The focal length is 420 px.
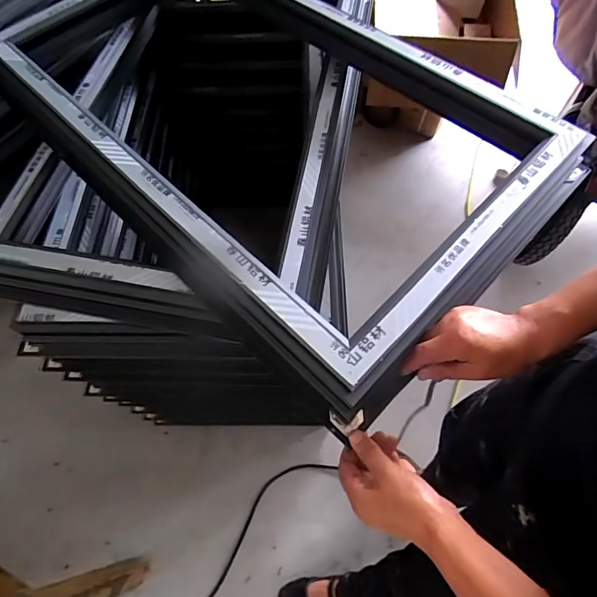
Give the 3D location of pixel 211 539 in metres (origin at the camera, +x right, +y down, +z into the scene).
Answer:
(-0.250, 0.673, 1.241)

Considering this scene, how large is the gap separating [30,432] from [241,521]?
0.694m

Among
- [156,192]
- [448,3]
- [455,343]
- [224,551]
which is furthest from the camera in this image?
[448,3]

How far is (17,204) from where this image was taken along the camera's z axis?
25.60 inches

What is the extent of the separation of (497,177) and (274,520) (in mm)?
1488

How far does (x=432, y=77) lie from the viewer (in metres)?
0.655

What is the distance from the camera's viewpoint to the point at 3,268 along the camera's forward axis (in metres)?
0.591

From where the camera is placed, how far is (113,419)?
1375 millimetres

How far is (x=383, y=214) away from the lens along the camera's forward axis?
163.9cm

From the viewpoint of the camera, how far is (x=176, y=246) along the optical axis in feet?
1.784

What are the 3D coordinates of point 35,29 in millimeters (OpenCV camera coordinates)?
(-480, -492, 707)

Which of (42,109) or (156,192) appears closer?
(156,192)

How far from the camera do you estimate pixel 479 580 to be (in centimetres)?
36.4

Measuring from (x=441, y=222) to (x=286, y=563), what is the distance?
4.071ft

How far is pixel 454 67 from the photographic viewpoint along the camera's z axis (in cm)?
62.5

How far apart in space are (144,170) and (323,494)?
1.055 m

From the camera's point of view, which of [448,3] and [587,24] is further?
[448,3]

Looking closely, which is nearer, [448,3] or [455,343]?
[455,343]

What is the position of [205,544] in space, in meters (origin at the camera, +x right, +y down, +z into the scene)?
(-0.266, 0.682, 1.234)

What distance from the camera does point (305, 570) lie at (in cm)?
119.1

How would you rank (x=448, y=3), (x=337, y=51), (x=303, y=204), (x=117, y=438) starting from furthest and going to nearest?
1. (x=448, y=3)
2. (x=117, y=438)
3. (x=337, y=51)
4. (x=303, y=204)

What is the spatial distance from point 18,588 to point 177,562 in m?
0.581

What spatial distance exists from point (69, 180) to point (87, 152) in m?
0.146
